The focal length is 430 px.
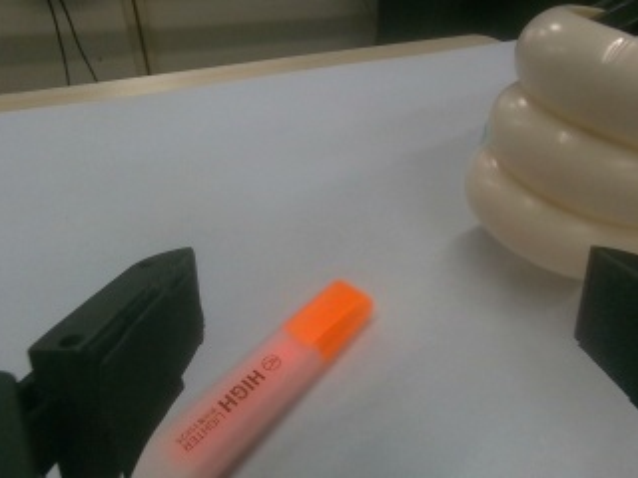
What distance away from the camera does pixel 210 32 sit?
1463mm

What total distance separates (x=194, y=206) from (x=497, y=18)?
3.908ft

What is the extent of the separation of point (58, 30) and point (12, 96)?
39.46 inches

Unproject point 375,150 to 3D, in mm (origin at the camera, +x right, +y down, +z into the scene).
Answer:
(45, -69, 338)

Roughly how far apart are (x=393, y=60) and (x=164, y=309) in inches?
19.23

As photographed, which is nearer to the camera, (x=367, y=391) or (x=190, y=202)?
(x=367, y=391)

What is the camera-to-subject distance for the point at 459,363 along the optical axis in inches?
7.56

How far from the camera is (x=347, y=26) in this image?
1716mm

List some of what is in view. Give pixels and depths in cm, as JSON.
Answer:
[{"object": "orange highlighter", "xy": [274, 383], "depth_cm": 16.6}, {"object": "cream ribbed holder", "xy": [601, 170], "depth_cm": 15.8}]

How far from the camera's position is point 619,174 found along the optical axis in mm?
155

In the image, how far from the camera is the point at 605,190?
0.16m

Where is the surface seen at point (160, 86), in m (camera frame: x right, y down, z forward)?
(-0.166, -0.161, 0.467)

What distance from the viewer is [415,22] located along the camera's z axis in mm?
1433

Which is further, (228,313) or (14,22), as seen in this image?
(14,22)

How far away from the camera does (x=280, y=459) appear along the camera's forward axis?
159 mm

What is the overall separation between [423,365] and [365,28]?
182.9 cm

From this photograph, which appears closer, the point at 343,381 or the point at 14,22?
the point at 343,381

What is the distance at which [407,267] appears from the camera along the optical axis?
0.24m
